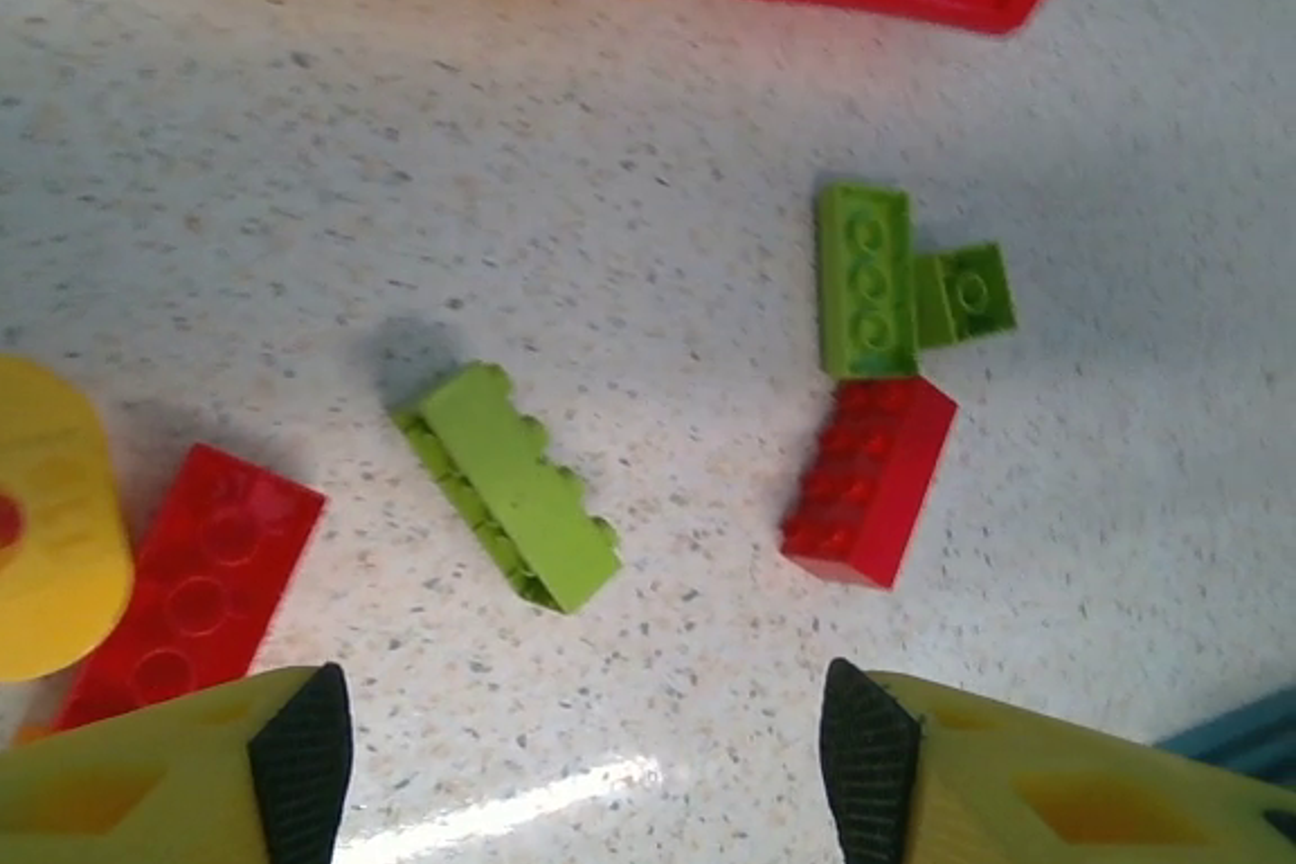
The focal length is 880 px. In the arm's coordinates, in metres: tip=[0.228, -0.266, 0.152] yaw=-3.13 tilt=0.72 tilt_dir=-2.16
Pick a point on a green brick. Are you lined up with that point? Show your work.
Green brick: at (514, 487)
Going straight down, the gripper lands at: (336, 579)
Error right in the picture: about 0.034 m
Error up in the picture: about 0.024 m
Picture right, in the arm's axes = (cos(yaw), sin(yaw)) = (cos(-3.13), sin(-3.13)) = (-1.000, -0.012)
Picture up, in the arm's axes = (-sin(yaw), cos(yaw)) = (0.012, -1.000)
Move = error right * picture right + error up * picture up = 0.034 * (-1.000, -0.012) + 0.024 * (0.012, -1.000) = (-0.034, -0.024) m
Target = tip + move = (0.228, -0.266) + (-0.034, -0.024) = (0.194, -0.290) m
Length of the move = sqrt((-0.034)^2 + (-0.024)^2) = 0.042 m
Lined up (within 0.02 m)? 0.042 >= 0.02, so no
